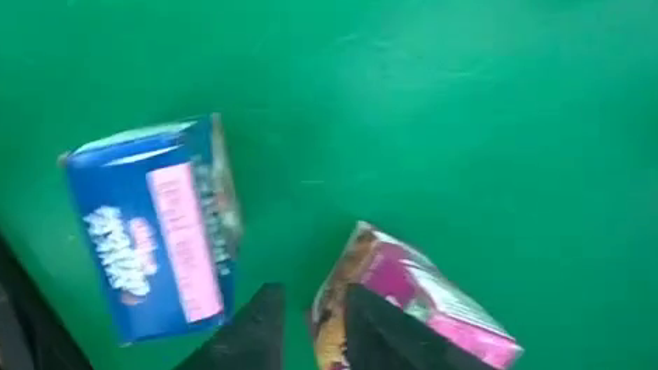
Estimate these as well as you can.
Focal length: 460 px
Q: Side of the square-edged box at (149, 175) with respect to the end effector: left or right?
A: left
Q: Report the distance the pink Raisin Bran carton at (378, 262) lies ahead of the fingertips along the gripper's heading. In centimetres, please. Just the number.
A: 11.0
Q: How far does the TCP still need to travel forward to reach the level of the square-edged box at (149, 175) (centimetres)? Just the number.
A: 4.6
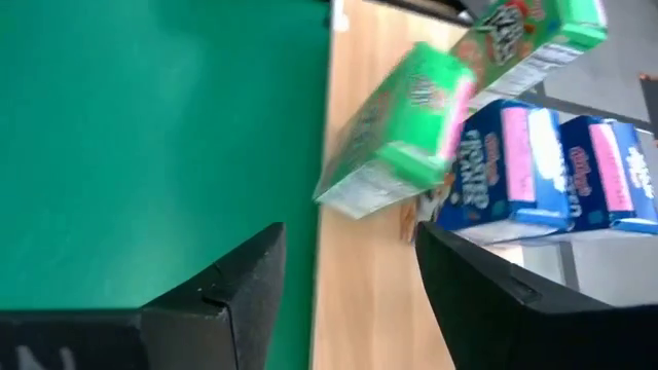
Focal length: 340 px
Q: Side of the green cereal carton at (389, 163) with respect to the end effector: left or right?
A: right
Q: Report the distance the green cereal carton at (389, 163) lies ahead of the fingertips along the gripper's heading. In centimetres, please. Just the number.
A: 6.0
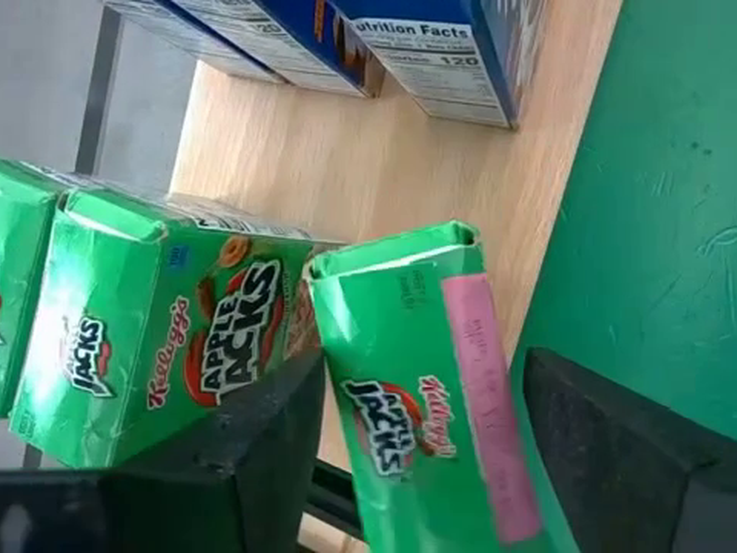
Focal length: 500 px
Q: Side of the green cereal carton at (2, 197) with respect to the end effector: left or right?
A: left
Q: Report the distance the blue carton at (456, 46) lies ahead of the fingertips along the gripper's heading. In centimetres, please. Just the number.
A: 4.7
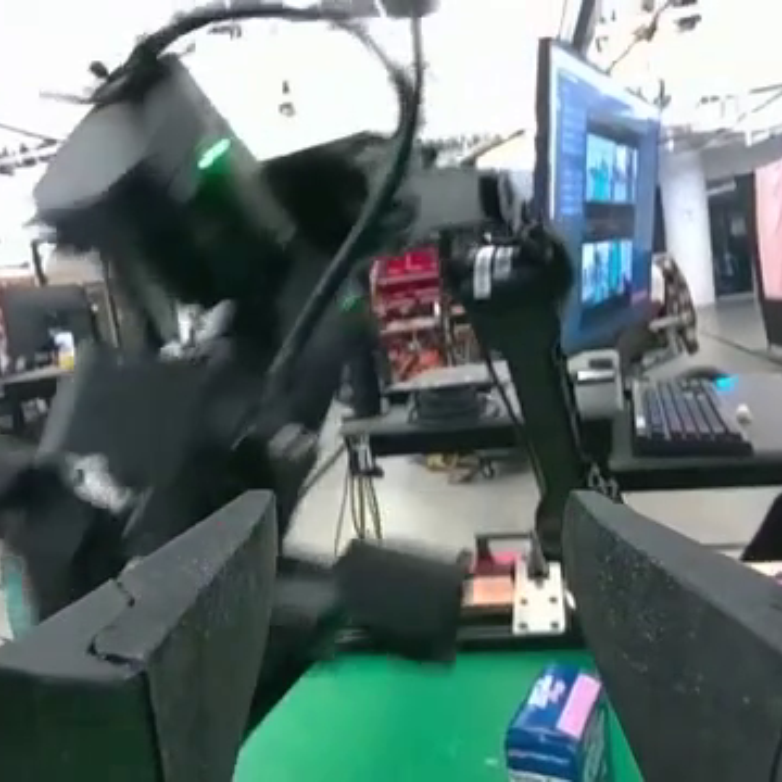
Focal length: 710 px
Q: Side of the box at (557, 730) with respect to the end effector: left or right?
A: right
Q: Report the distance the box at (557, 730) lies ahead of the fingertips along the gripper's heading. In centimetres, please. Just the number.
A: 19.6
